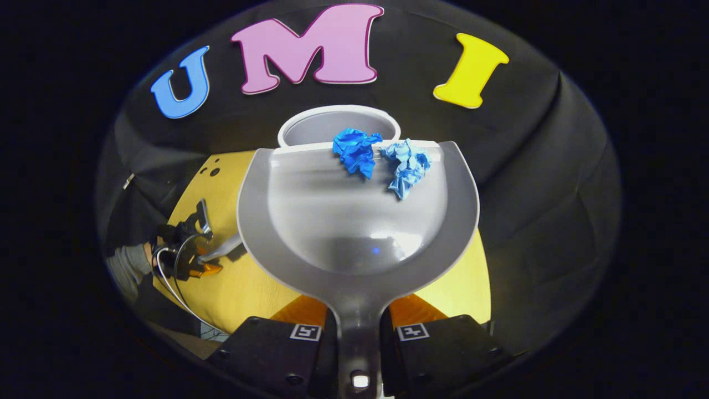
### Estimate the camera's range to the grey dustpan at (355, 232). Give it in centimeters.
about 15.8 centimeters

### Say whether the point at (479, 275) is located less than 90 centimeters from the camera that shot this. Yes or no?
yes

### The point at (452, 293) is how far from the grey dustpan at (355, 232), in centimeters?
about 39.2 centimeters

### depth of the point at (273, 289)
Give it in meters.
about 0.357 meters

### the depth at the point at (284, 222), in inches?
about 6.3 inches

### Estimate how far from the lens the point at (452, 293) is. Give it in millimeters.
about 350 millimeters

